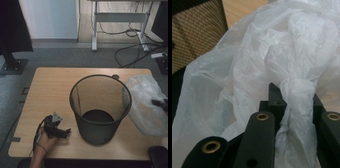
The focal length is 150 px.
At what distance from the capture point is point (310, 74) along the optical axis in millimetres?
96

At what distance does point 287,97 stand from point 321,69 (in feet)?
0.109

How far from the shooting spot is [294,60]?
0.102m

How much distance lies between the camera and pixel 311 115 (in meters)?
0.080

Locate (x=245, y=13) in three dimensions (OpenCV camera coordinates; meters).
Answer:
(-0.037, -0.274, 0.599)

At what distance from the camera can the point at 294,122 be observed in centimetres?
8.1

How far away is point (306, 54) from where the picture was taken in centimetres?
10.0

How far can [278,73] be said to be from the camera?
101 mm

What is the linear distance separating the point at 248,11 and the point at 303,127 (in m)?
0.615

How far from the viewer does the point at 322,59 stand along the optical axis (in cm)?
10.0

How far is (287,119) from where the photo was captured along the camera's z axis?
85 mm

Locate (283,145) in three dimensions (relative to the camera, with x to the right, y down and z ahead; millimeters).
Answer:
(15, 34, 82)

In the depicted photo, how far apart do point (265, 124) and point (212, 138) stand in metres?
0.023

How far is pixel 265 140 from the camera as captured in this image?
0.193ft

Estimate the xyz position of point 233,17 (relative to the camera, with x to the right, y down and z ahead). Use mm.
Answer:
(-84, -254, 589)
